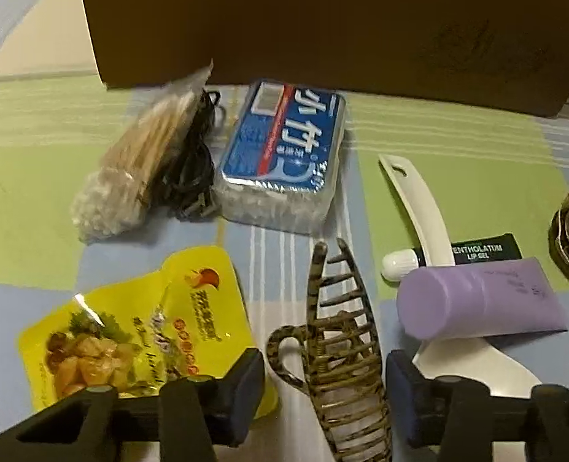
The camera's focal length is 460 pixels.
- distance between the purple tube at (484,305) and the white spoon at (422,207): 7cm
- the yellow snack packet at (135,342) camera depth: 18cm
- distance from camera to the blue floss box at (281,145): 22cm
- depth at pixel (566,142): 29cm
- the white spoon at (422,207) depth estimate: 22cm
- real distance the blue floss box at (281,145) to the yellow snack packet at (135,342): 11cm
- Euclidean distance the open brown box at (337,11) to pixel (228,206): 13cm
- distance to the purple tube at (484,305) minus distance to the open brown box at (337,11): -8cm
